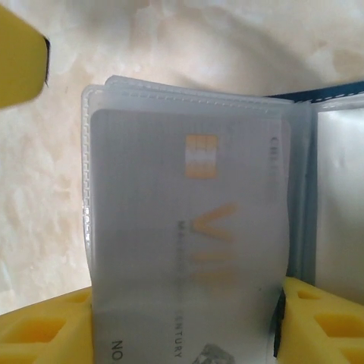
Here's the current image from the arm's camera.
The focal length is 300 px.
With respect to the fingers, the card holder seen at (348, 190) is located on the right.
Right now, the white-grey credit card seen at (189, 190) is 4 centimetres from the gripper tips.
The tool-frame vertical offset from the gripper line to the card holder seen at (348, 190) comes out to 3 centimetres up.
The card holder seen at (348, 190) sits 8 centimetres from the camera.
